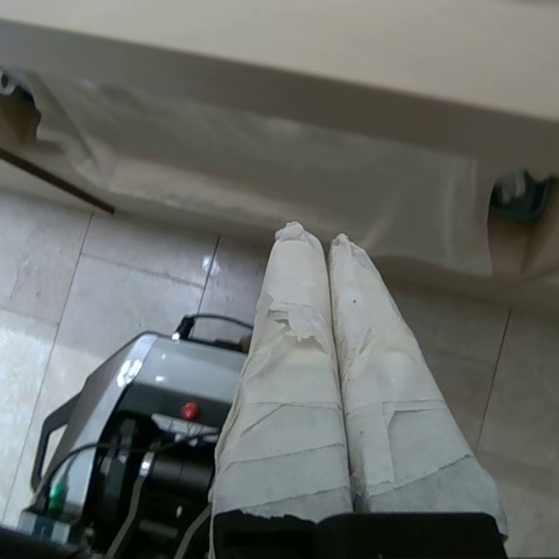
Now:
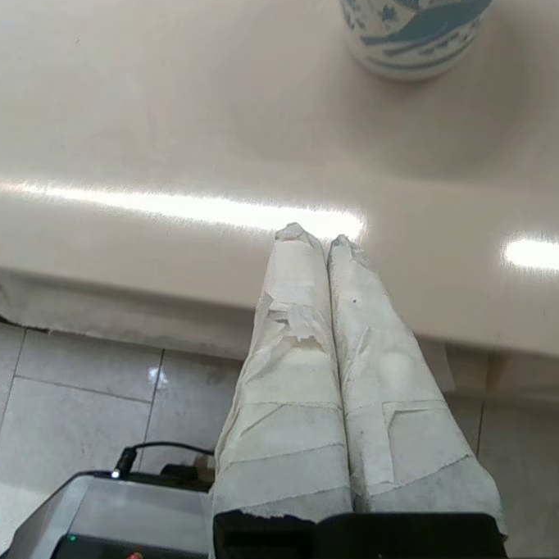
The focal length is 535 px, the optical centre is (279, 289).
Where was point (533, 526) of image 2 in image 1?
[540, 424]
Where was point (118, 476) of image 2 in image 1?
[178, 338]
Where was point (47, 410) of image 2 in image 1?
[109, 286]
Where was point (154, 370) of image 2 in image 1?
[208, 258]
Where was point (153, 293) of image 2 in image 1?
[309, 80]
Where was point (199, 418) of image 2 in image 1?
[247, 304]
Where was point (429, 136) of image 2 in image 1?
out of view
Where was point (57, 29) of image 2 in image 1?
out of view
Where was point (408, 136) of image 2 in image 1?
out of view
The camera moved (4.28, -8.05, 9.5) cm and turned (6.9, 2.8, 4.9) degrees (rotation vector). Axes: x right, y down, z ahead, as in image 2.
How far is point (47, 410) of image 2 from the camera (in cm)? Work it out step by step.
In image 1: (109, 286)
Lens distortion: small
With the camera's turn undone = (109, 286) rotated by (-6.9, -2.8, -4.9) degrees = (81, 367)
Shift in y = 367 − 410 = -43 px
Pixels from centre = 367 − 289 = 78 px
Depth = (focal length × move down − pixels from centre × move ahead) / shift = (535 × (-8.05) − 78 × 9.5) / (-43) = (-4306.75 − 741) / (-43) = -5047.75 / (-43) = 117.4 cm
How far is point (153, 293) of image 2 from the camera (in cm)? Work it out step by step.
In image 1: (309, 80)
Lens distortion: small
With the camera's turn undone = (309, 80) rotated by (-6.9, -2.8, -4.9) degrees = (268, 151)
Shift in y = 151 − 293 = -142 px
Pixels from centre = 151 − 289 = -138 px
Depth = (focal length × move down − pixels from centre × move ahead) / shift = (535 × (-8.05) − (-138) × 9.5) / (-142) = (-4306.75 − (-1311)) / (-142) = -2995.75 / (-142) = 21.1 cm
